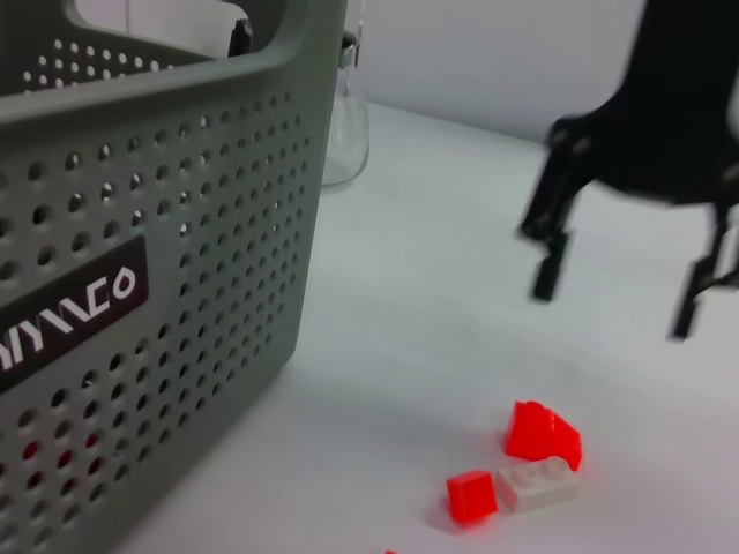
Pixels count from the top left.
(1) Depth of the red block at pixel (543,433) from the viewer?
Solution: The camera is 30.8 cm from the red block at pixel (543,433).
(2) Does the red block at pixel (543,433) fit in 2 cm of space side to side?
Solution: No.
